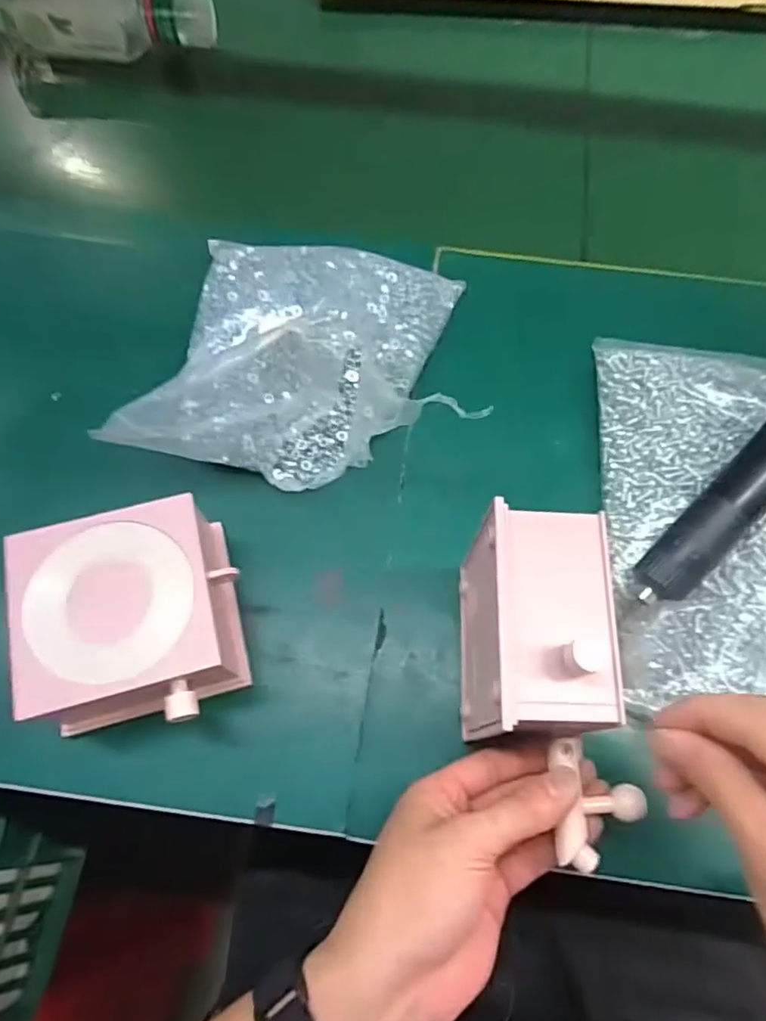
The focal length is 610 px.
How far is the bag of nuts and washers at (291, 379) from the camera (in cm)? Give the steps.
Opposite edges: (108, 417), (488, 414)
True size ≈ 26.0 cm
Size in pixels = √((488 - 108)² + (417 - 414)²) = 380 px
Depth = focal length · true size / size in pixels = 610 · 26.0 / 380 = 41.7 cm
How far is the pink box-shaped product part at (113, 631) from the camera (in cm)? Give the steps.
Opposite edges: (8, 635), (239, 603)
True size ≈ 13.3 cm
Size in pixels = √((239 - 8)² + (635 - 603)²) = 233 px
Depth = focal length · true size / size in pixels = 610 · 13.3 / 233 = 34.8 cm
